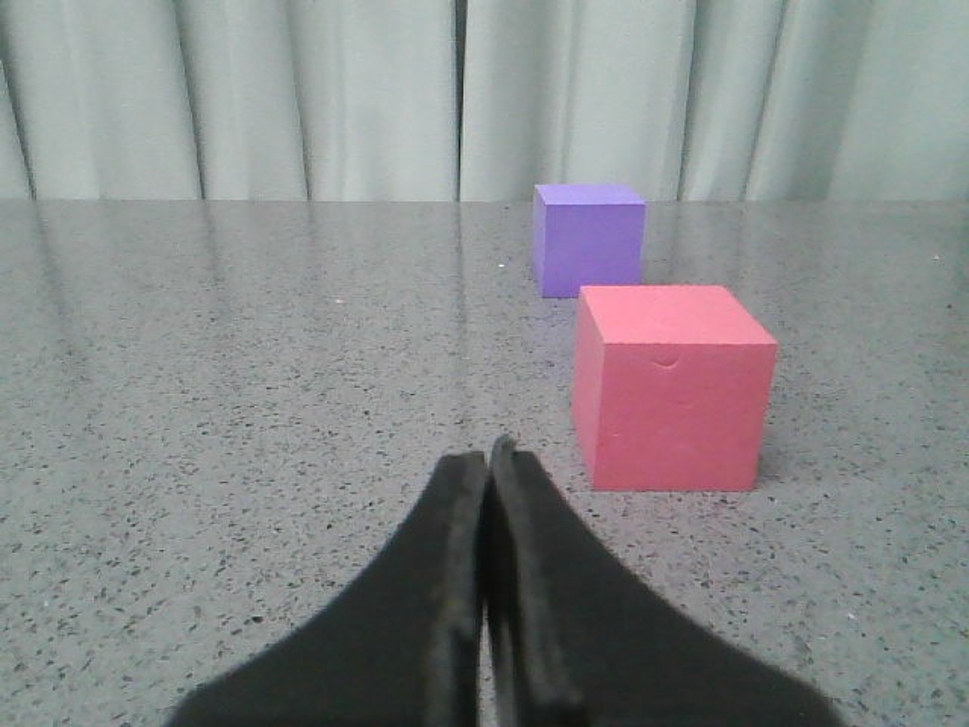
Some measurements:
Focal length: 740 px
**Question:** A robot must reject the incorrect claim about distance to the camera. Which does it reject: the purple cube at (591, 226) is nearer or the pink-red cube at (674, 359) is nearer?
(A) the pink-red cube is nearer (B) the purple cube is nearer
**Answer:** B

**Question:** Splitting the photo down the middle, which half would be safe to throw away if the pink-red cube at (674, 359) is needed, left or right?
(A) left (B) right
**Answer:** A

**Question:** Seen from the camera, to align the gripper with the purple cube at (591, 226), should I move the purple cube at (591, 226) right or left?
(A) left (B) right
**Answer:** A

